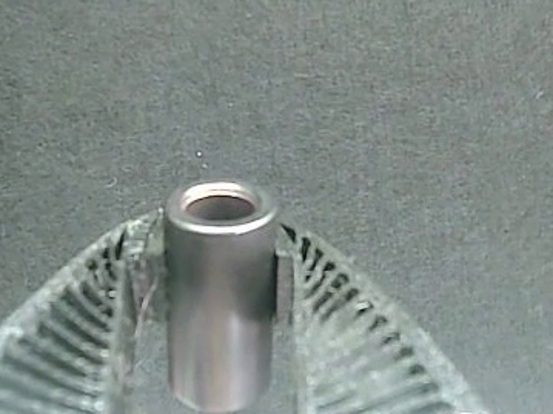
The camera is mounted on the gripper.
Prompt: The dark sleeve at [221, 307] — real length?
A) 71 mm
B) 42 mm
C) 25 mm
D) 119 mm
Response: B

Prompt: Can you estimate how wide the dark sleeve at [221, 307] actually is?
Response: 20 mm

